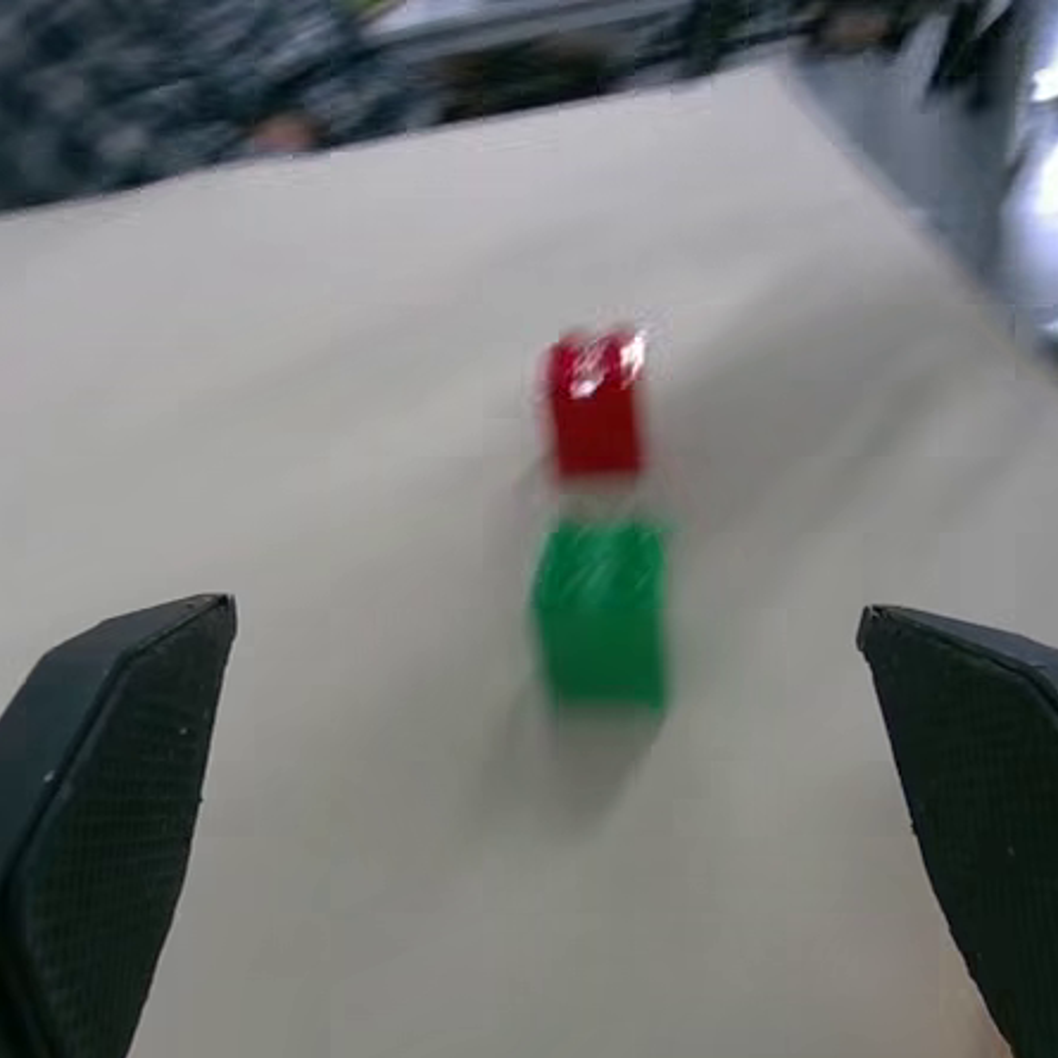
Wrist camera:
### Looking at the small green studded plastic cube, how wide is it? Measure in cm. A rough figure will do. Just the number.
3

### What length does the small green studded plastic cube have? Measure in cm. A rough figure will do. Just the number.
5

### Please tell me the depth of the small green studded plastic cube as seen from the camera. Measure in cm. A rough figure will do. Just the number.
24

